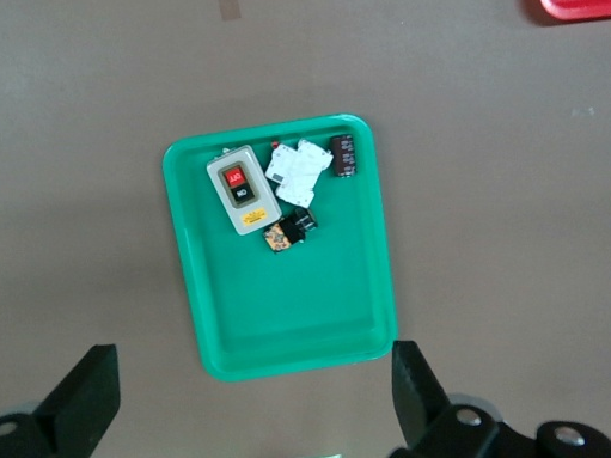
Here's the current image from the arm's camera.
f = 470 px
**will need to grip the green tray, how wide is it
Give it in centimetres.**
26.5

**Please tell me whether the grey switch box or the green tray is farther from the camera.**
green tray

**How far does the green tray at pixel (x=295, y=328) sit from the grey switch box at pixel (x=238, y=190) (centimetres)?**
22.3

